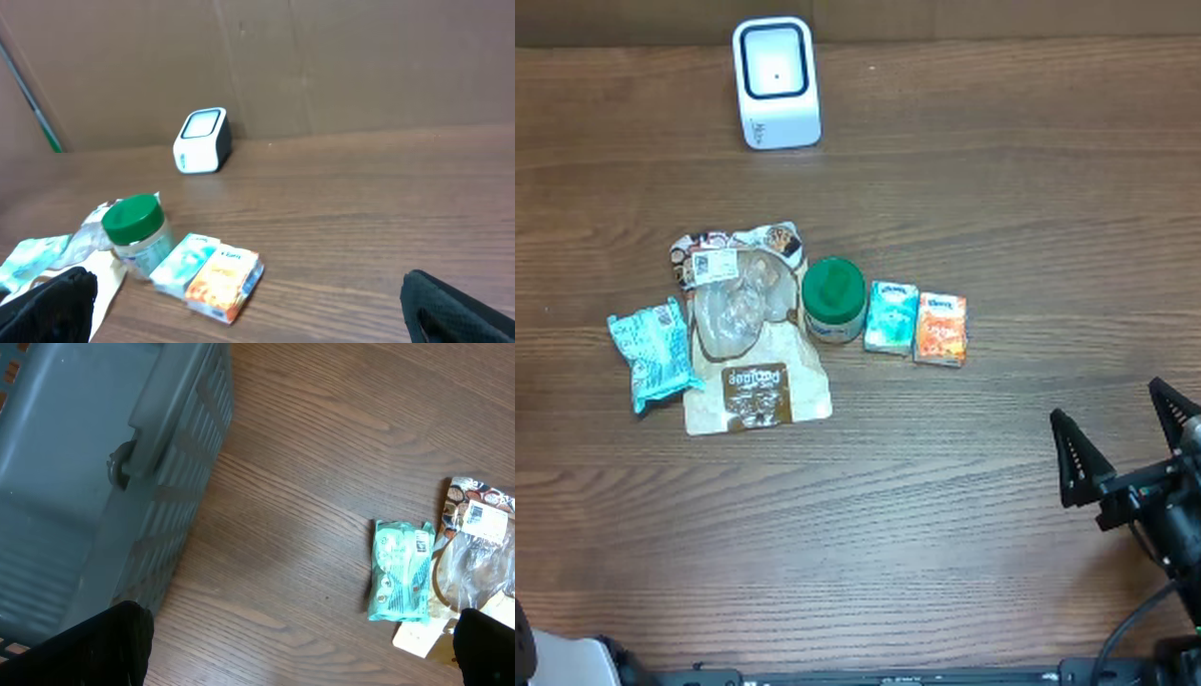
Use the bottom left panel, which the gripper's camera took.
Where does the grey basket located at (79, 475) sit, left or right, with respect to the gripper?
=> Left
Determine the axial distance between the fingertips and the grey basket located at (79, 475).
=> ~28.0 centimeters
